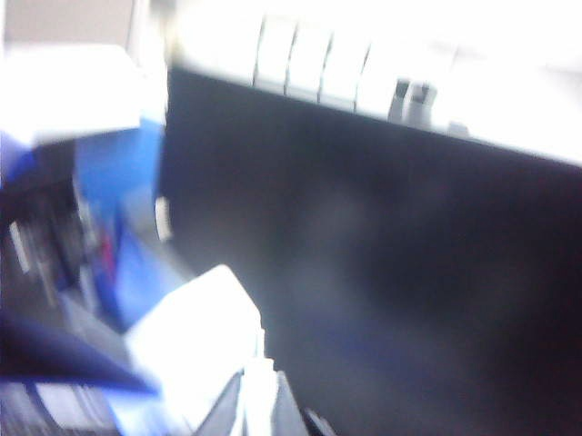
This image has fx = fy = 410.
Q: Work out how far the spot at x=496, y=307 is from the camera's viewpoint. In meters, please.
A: 0.367
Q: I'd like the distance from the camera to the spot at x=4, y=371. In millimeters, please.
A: 181
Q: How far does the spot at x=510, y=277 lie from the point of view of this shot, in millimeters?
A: 357
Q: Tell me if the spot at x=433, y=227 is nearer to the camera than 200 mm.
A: no
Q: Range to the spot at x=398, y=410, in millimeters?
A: 434
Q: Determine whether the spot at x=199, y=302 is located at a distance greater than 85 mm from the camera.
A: yes
